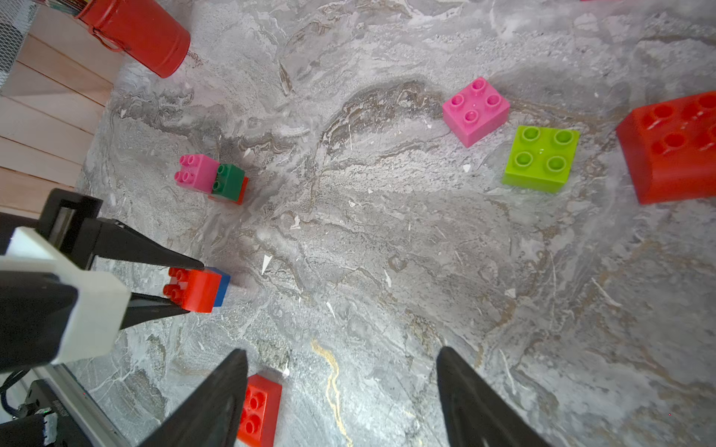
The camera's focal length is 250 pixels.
Which side of the frame should the lime brick at column 541, row 158 be slid toward to align with the gripper?
Left
Which horizontal direction, as seen in the wrist camera image, should the pink brick at column 476, row 110 be moved so it's aligned with the gripper?
Left
